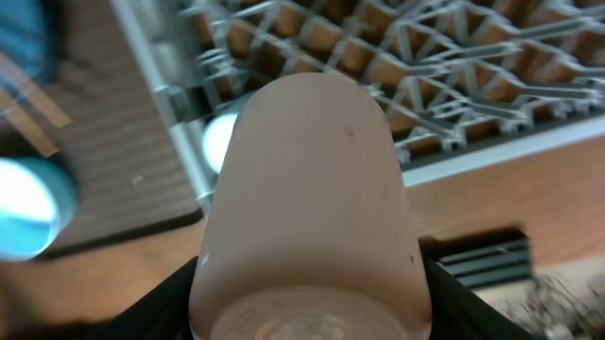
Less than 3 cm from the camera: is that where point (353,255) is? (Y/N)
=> N.
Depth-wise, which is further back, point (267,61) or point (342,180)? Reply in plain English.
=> Comparing point (267,61) with point (342,180), the object at greater depth is point (267,61).
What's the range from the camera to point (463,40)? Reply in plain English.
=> From the lens, point (463,40) is about 29.4 cm away.
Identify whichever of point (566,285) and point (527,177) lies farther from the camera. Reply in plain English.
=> From the camera's viewpoint, the farther of point (566,285) and point (527,177) is point (566,285).
